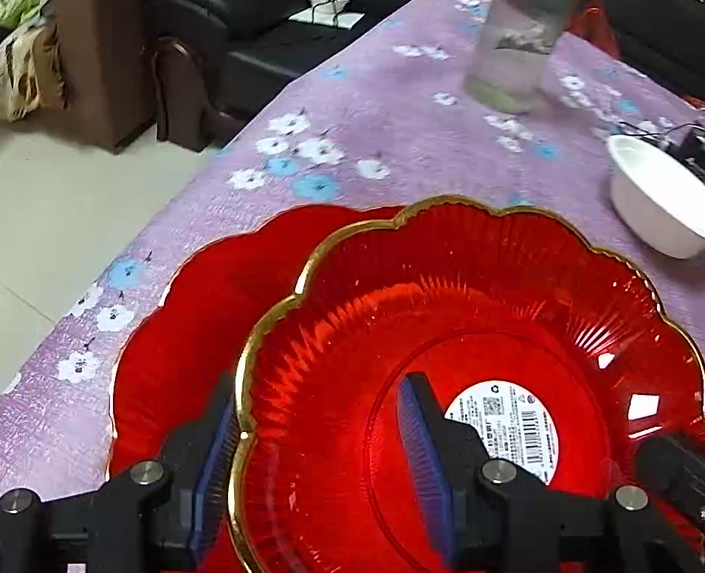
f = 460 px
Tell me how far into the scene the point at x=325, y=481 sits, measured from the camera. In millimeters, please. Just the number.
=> 120
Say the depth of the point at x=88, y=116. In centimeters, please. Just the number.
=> 115.5
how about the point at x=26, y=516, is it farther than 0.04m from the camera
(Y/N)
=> Y
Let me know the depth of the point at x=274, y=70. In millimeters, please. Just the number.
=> 1003
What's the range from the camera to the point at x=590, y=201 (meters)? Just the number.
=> 0.322
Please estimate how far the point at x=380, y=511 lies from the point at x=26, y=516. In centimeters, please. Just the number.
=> 9.7
